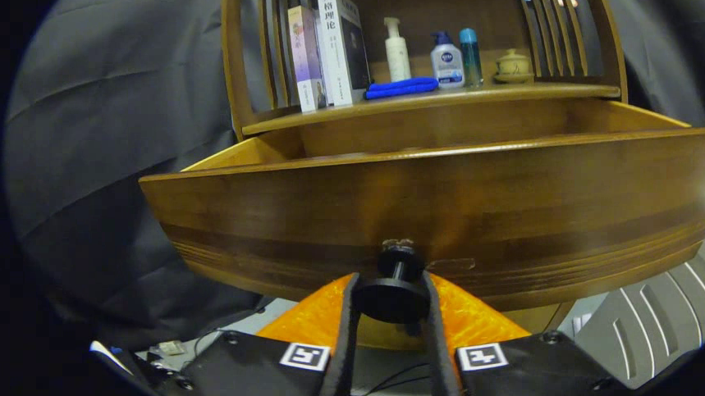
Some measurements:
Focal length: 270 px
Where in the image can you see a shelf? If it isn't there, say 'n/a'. (432, 98)
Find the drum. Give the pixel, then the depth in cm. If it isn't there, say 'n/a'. n/a
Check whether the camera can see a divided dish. No.
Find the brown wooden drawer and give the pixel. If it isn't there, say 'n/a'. (440, 209)
